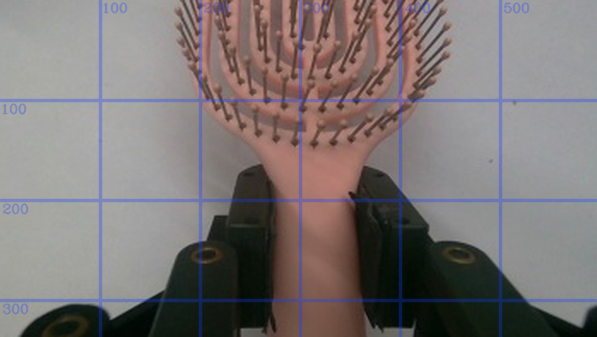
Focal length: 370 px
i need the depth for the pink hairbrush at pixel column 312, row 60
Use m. Roughly 0.086 m.
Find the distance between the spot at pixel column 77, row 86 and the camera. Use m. Roughly 0.138 m.
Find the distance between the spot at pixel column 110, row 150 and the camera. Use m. Roughly 0.131 m.
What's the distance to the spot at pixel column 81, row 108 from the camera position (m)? Roughly 0.135 m.
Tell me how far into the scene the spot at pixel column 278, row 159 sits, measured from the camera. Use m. Roughly 0.082 m.
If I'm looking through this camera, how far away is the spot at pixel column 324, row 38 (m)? Roughly 0.089 m.
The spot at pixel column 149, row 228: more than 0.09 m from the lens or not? Yes.
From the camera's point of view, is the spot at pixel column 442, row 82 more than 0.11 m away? Yes.
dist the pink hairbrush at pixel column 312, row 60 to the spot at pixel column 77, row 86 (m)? Roughly 0.103 m.
